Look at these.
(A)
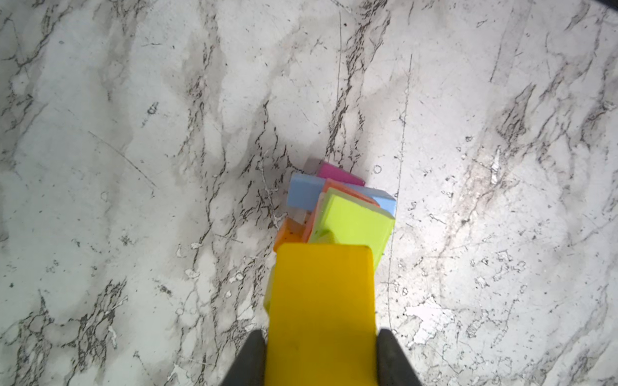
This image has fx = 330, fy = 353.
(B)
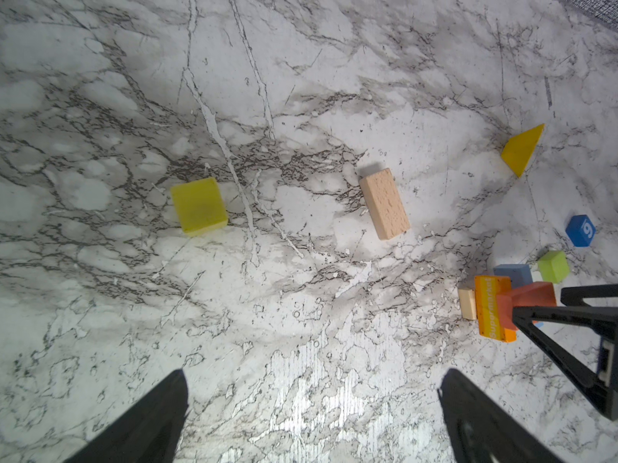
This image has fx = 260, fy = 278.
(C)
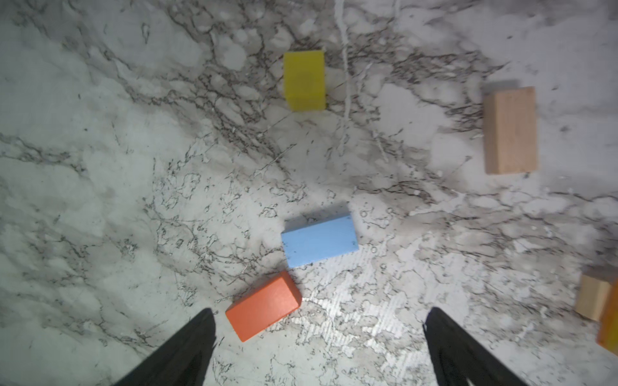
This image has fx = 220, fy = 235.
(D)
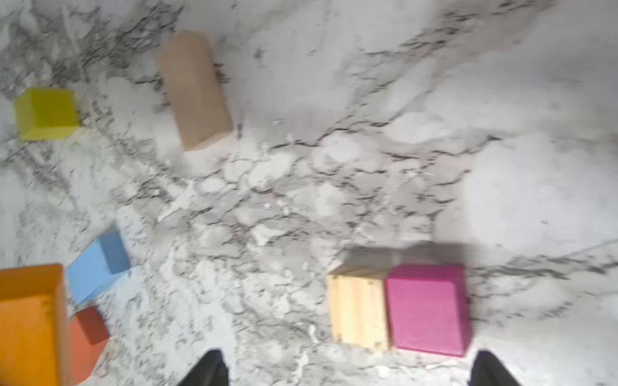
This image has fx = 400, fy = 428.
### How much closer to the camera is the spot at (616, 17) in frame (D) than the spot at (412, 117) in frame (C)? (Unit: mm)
64 millimetres

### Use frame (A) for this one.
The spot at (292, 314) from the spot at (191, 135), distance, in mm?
159 millimetres

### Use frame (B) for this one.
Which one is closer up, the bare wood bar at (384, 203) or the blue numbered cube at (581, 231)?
the bare wood bar

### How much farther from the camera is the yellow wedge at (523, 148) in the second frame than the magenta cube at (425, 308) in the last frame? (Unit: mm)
138 millimetres

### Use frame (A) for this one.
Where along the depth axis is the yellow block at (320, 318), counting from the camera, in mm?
94 millimetres

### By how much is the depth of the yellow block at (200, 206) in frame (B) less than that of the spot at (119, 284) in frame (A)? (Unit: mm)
62 millimetres

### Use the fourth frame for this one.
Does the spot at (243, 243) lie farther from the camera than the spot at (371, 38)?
yes

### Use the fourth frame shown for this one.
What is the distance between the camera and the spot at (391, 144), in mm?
175 millimetres

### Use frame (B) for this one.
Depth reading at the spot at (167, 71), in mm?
206 millimetres

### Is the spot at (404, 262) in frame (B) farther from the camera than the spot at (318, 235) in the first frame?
yes

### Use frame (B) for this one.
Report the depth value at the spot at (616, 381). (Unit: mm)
155 millimetres

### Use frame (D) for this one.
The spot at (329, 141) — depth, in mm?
195 millimetres

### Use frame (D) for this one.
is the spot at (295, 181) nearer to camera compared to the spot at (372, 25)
no

